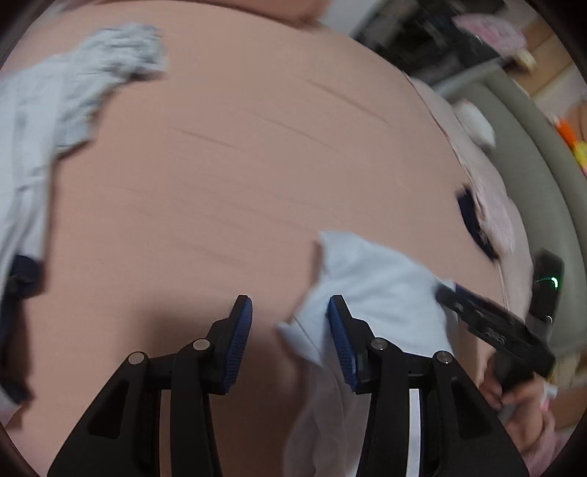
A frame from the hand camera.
Q1. Determine whether the pink bed located at x=257, y=165 is located at a distance greater than 9 centimeters from the camera. Return a boolean.
A1. True

Q2. how far apart the pink bed located at x=257, y=165 and the surface at x=149, y=323
A2. 12.1 centimeters.

Q3. hey which is further back, the pale blue garment located at x=378, y=286 or the surface at x=152, y=244
A3. The pale blue garment located at x=378, y=286.

Q4. Which of these is closer to the viewer: the surface at x=255, y=295 or the surface at x=306, y=88?
A4. The surface at x=255, y=295.

Q5. Compare the depth of the surface at x=149, y=323 and the surface at x=161, y=75; which is closer to the camera?
A5. The surface at x=149, y=323.

Q6. Of the surface at x=155, y=181 and the surface at x=218, y=90, which is a longer way from the camera?
A6. The surface at x=218, y=90.

Q7. how far the pale blue garment located at x=378, y=286 from the surface at x=161, y=75
A7. 26.9 centimeters.

